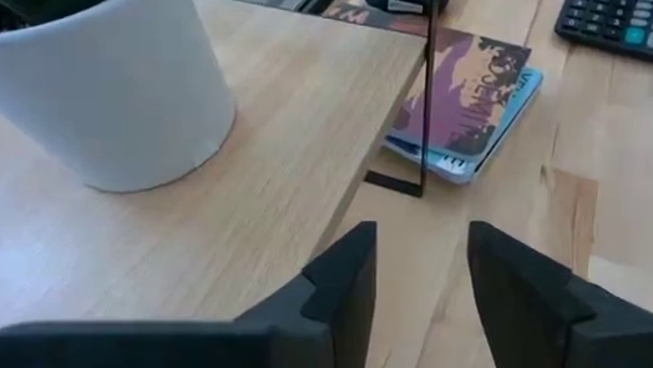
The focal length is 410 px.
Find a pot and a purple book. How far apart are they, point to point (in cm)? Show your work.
Pot: pixel (104, 82), depth ≈ 12.6 cm
Purple book: pixel (480, 62), depth ≈ 38.1 cm
Difference across the image ≈ 19.2 cm
Depth difference = 38.1 − 12.6 = 25.5 cm
Total distance = √(difference across the image² + depth difference²) = √(19.2² + 25.5²) = 31.9 cm
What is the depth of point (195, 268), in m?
0.142
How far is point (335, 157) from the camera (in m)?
0.170
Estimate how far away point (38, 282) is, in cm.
14.1
